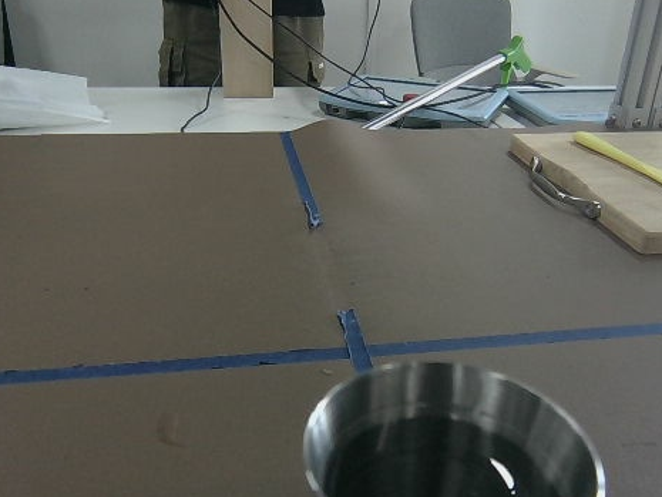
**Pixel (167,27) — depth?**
Estimated at 159.0cm.

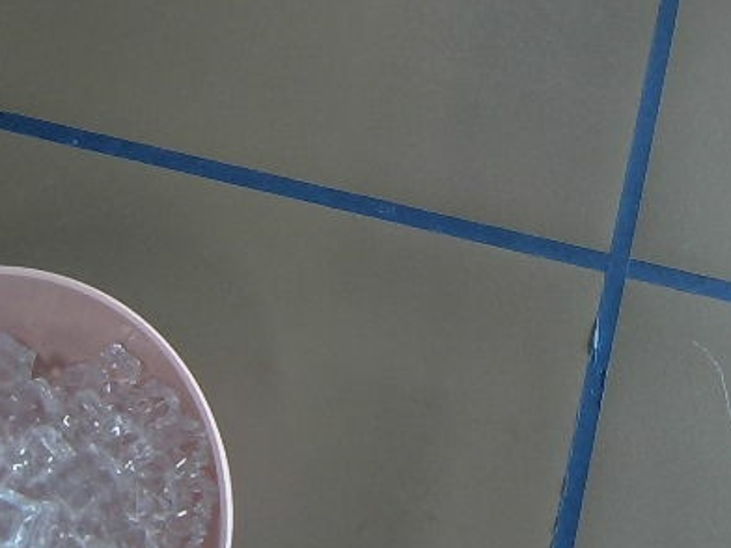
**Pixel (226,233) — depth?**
Estimated at 44.6cm.

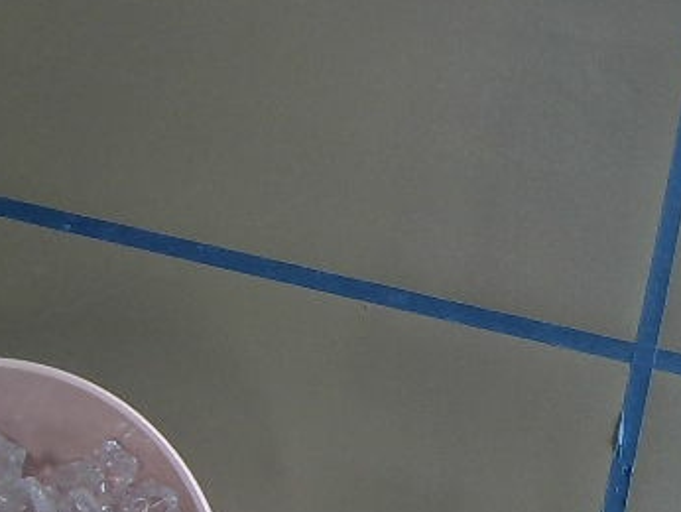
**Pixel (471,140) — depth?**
Estimated at 46.0cm.

